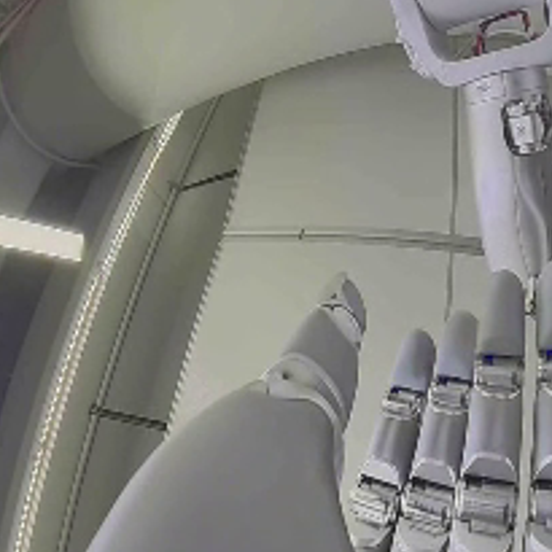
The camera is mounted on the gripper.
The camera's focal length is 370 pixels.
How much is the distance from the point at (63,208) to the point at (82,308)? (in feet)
That's roughly 2.1 ft.

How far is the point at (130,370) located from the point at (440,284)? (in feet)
Around 4.6 ft.

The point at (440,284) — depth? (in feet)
Its depth is about 3.3 ft.

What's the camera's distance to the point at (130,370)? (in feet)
I'd estimate 5.5 ft.

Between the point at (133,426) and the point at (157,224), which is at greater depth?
The point at (157,224) lies farther out.

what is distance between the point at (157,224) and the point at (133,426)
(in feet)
~2.9 ft

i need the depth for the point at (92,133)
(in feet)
About 6.0 ft.

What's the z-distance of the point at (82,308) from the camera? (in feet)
About 5.0 ft.

